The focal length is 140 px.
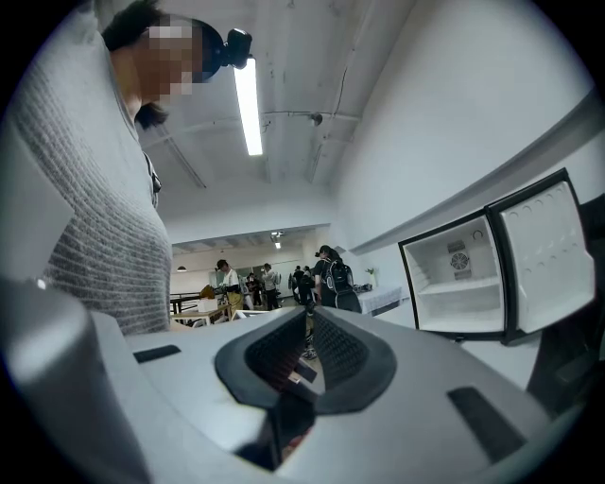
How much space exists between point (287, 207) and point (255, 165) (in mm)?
1098

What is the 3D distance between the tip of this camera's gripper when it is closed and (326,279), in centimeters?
194.1

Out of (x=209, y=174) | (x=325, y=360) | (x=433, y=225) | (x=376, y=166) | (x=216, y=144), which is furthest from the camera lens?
(x=209, y=174)

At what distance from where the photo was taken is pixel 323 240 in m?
3.55

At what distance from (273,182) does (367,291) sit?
2.85m

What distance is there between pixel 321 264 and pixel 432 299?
1.60m

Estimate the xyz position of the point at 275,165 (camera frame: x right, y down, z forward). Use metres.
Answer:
(-0.581, -1.457, 2.637)

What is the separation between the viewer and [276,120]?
66.15 inches

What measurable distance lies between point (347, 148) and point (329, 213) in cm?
135.9

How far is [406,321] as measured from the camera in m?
0.68

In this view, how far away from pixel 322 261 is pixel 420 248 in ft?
5.08

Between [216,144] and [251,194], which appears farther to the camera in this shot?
[251,194]

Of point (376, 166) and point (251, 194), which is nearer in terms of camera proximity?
point (376, 166)

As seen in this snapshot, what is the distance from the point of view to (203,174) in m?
2.51

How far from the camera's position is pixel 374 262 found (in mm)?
2177

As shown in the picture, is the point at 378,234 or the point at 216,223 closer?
the point at 378,234

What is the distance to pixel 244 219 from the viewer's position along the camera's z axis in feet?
9.27

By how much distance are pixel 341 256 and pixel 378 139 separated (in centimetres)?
227.4

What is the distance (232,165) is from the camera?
8.242 feet

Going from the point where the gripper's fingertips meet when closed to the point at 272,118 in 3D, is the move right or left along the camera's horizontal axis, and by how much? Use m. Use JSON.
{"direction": "left", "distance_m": 0.442}

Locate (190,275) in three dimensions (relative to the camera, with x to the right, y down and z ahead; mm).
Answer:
(-3862, 1240, 4003)

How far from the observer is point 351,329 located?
0.07 m

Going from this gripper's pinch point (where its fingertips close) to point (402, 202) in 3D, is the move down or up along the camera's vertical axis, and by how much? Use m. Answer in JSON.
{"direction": "up", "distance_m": 0.445}

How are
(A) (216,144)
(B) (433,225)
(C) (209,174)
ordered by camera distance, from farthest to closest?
(C) (209,174) > (A) (216,144) > (B) (433,225)

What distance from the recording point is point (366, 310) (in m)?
1.48

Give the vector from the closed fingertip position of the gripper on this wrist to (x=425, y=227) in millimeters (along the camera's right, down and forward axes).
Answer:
(1247, -172, 1098)

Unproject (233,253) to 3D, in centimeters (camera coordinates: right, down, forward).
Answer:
(-239.2, 49.7, 446.0)
